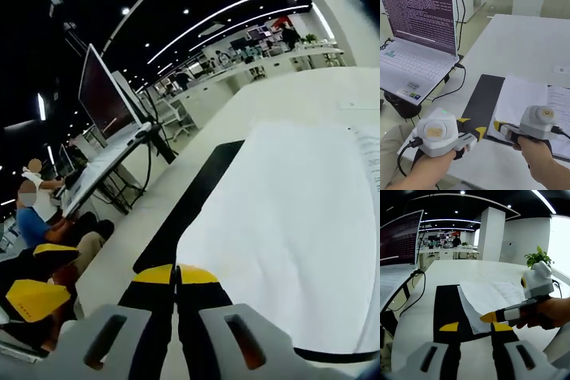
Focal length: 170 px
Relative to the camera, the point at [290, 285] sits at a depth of 105 mm.
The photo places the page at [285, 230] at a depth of 149 mm.
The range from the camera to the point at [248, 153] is 289 mm.
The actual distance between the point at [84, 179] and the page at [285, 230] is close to 421 mm.
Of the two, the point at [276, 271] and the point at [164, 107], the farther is the point at [164, 107].
